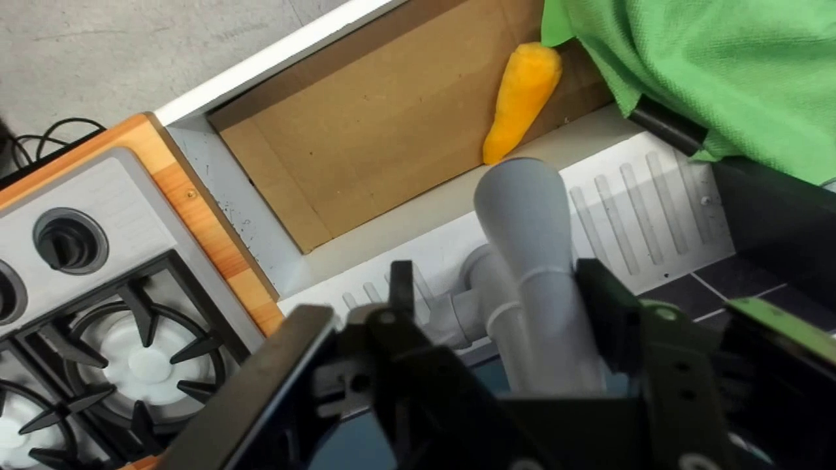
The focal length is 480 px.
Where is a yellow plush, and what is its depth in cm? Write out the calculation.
Pixel: (522, 98)
Endpoints: (496, 97), (539, 114)
Span in pixels = √((539 − 496)² + (114 − 97)²) = 46 px
Real span ≈ 3.7 cm
Depth = focal length × real span ÷ span in pixels = 480 × 3.7 ÷ 46 = 38.6 cm
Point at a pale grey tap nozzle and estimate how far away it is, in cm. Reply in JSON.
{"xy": [525, 215], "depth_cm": 17.7}
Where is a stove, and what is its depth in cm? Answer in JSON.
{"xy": [144, 365], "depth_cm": 35.1}
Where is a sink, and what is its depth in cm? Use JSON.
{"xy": [366, 130], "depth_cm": 41.0}
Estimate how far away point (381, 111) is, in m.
0.404
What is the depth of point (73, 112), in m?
0.875
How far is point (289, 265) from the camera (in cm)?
41.3
